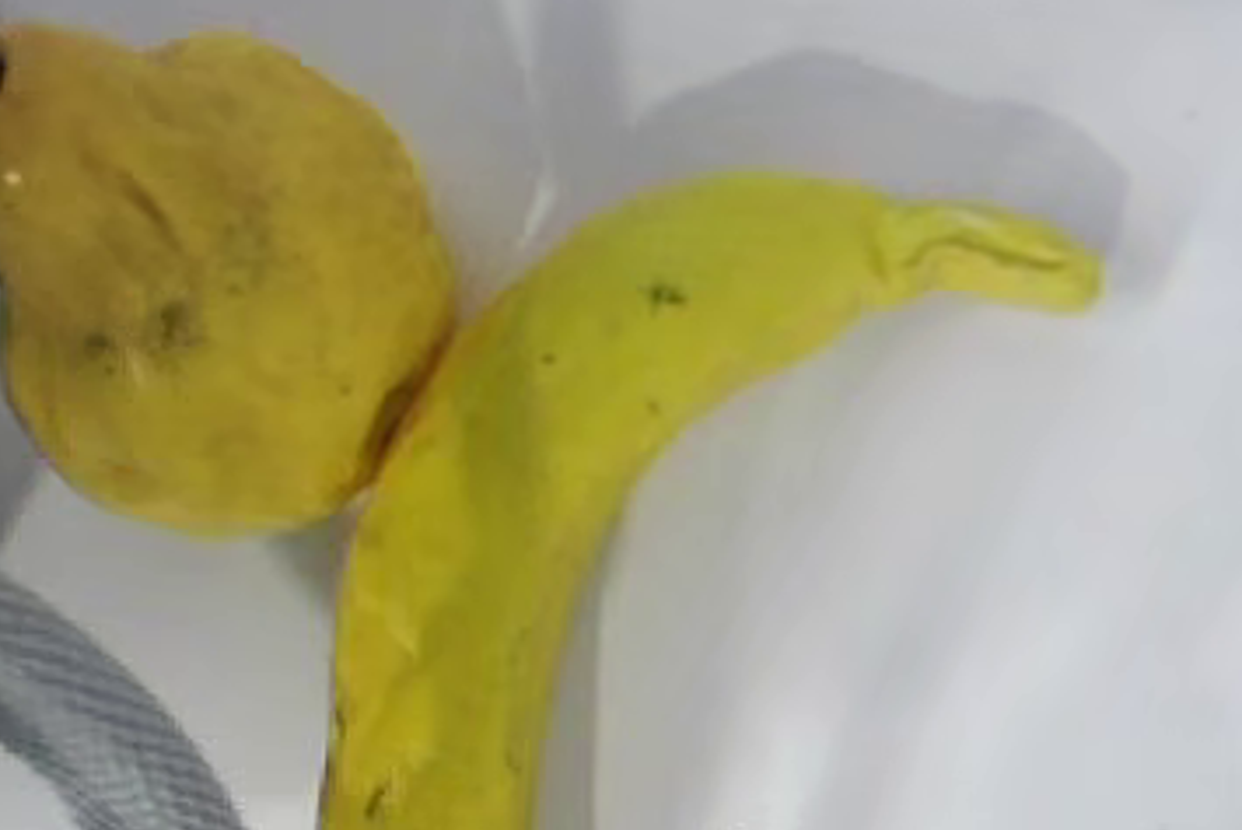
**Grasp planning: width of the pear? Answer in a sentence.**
The width of the pear is 64 mm.

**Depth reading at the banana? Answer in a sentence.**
The banana lies at roughly 241 mm from the camera.

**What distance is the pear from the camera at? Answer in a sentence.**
As far as I can tell, the pear is 229 mm from the camera.

